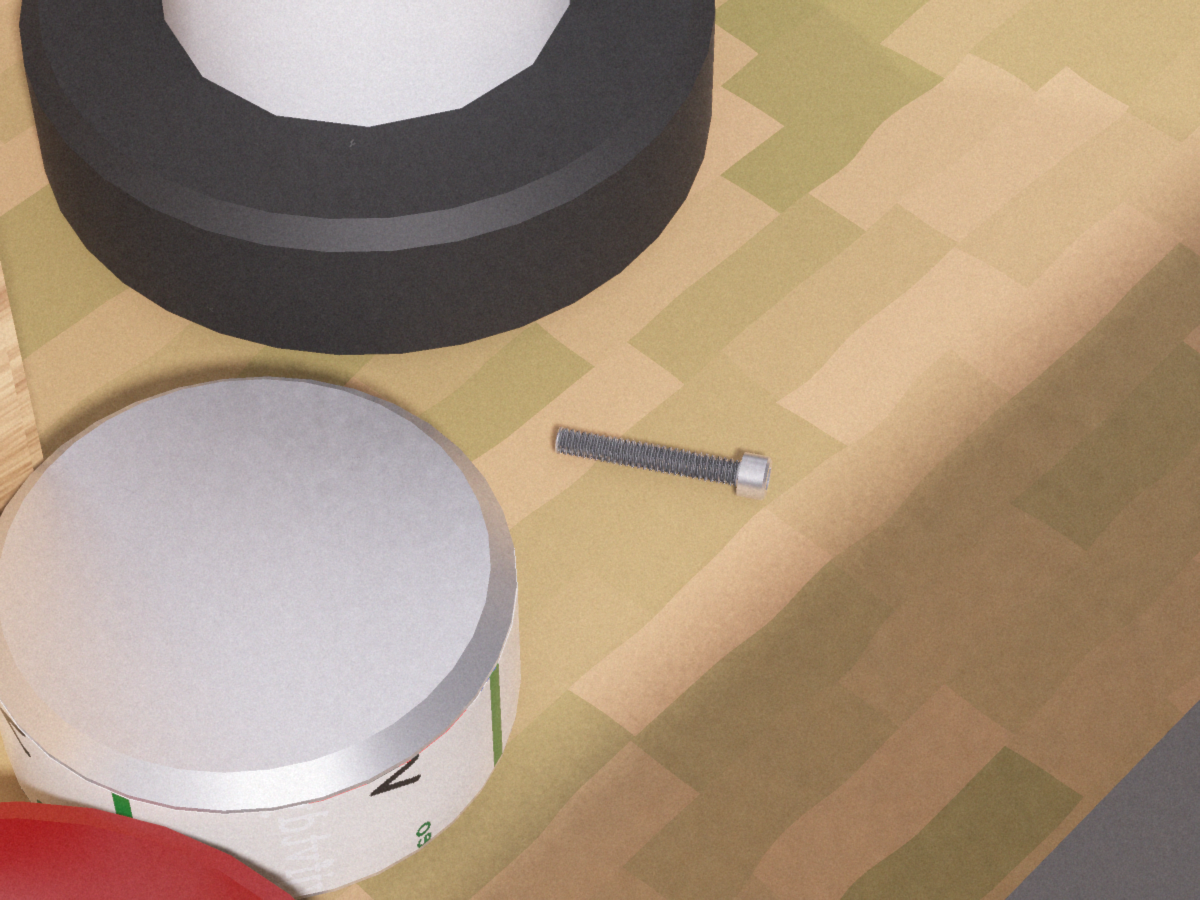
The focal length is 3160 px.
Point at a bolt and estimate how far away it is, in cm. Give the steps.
Location: (671, 461)
Endpoints: (556, 439), (769, 479)
Size in the image = √((769 - 556)² + (479 - 439)²) = 217 px
Physical size ≈ 3.8 cm
Distance from the camera = focal length · physical size / size in the image = 3160 · 3.8 / 217 = 55.3 cm
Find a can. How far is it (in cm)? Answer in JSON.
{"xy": [261, 626], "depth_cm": 48.7}
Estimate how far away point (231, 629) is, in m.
0.487
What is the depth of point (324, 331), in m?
0.559
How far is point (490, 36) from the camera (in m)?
0.552
